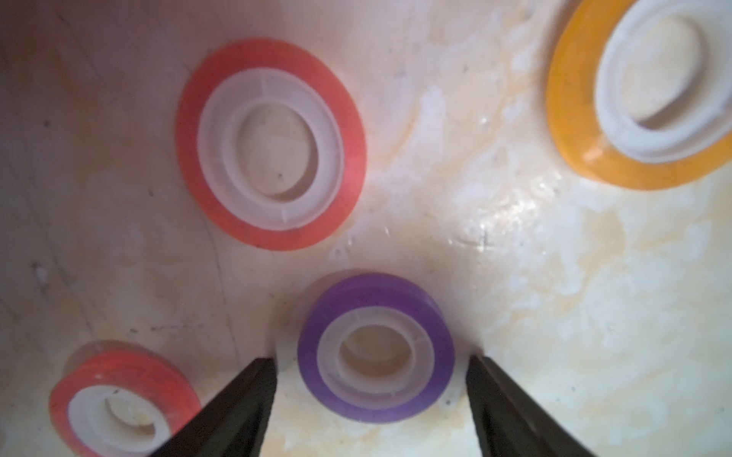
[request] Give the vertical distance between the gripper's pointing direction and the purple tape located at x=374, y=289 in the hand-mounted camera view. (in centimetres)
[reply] Up 3.3 cm.
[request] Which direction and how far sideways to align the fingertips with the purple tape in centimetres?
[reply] Right 0.2 cm.
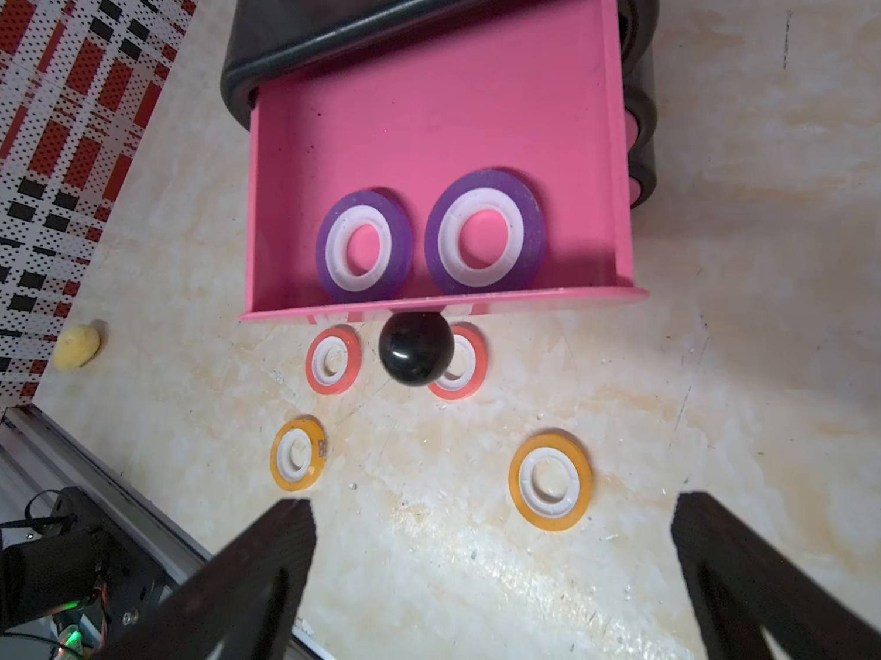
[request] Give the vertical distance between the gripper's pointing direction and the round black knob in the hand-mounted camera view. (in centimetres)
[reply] Up 0.7 cm.
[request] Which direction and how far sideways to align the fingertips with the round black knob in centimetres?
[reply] Left 2.9 cm.
